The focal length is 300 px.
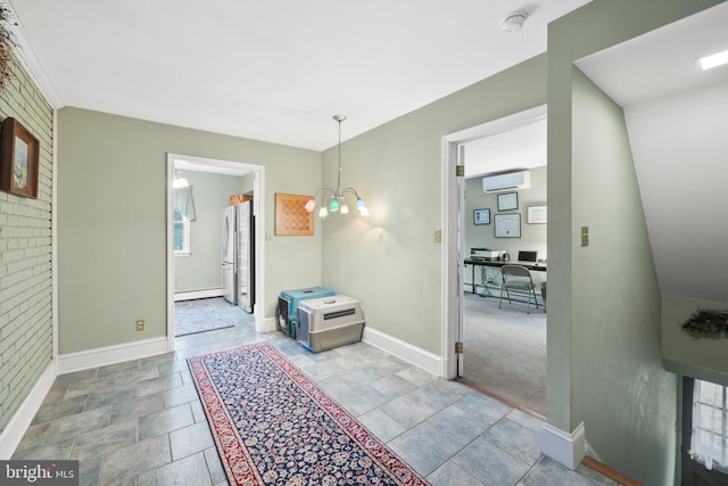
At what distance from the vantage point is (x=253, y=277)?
4863 mm

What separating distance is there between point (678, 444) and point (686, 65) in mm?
4092

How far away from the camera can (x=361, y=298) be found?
3.76 m

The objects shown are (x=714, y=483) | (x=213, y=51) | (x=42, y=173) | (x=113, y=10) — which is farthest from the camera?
(x=714, y=483)

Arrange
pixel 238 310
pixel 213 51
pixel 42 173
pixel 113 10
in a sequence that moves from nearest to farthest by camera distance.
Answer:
pixel 113 10 < pixel 213 51 < pixel 42 173 < pixel 238 310

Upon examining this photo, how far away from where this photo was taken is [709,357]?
2.85m

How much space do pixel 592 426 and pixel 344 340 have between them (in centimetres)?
233

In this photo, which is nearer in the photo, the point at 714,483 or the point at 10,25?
the point at 10,25

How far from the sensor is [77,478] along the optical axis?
160 centimetres

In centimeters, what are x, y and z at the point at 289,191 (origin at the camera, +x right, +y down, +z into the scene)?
(-104, -72, 420)

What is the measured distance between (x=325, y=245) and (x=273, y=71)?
251 centimetres

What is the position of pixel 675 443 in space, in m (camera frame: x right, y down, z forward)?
(3.48, 2.24, 3.36)

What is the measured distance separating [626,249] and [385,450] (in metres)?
2.29

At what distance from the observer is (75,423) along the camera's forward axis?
2070 mm

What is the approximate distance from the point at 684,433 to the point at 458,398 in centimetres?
310

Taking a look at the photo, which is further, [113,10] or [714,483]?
[714,483]

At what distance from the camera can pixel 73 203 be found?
9.46 ft

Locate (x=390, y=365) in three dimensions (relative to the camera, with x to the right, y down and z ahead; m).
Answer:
(0.27, 1.23, 3.01)

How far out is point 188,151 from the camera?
11.4 ft

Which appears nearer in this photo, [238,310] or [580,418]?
[580,418]

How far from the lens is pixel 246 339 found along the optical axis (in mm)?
3721

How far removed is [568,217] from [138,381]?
3.60 meters

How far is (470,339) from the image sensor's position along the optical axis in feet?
12.7
